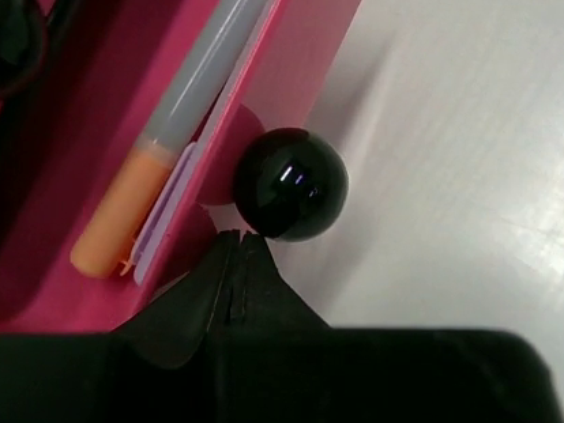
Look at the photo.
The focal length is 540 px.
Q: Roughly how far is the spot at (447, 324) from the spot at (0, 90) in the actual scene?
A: 16.9 centimeters
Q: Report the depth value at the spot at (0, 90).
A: 10.4 centimeters
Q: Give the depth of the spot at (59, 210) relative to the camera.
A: 16.7 centimeters
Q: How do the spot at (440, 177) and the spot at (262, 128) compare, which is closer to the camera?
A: the spot at (262, 128)
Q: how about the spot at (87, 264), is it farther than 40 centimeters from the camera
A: no
